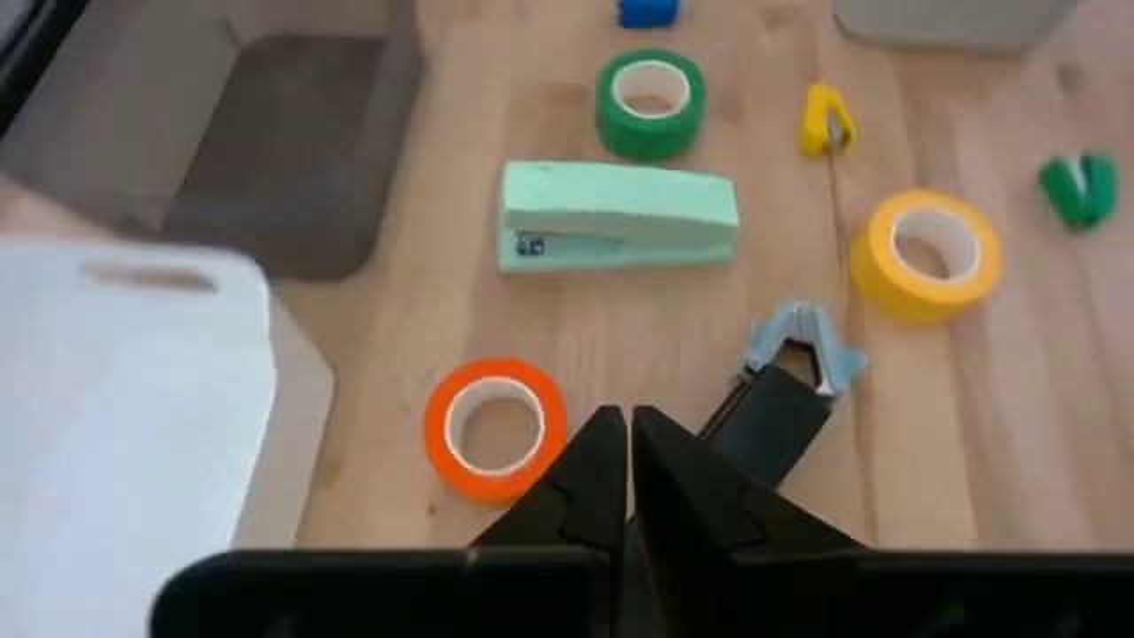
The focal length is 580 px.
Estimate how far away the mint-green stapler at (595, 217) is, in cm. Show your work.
True size ≈ 11.1 cm
Opposite edges: (500, 217), (737, 217)
Apparent size = 737 - 500 = 237 px
Depth = focal length · true size / apparent size = 580 · 11.1 / 237 = 27.2 cm
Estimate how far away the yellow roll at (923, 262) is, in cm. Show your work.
True size ≈ 6.5 cm
Opposite edges: (884, 311), (968, 206)
Apparent size = √((968 - 884)² + (311 - 206)²) = 134 px
Depth = focal length · true size / apparent size = 580 · 6.5 / 134 = 28.1 cm
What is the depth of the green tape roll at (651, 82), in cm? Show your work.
True size ≈ 5.9 cm
Opposite edges: (596, 104), (704, 104)
Apparent size = 704 - 596 = 108 px
Depth = focal length · true size / apparent size = 580 · 5.9 / 108 = 31.7 cm
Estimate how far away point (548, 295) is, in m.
0.294
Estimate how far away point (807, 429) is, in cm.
22.9
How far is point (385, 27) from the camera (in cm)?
35.9
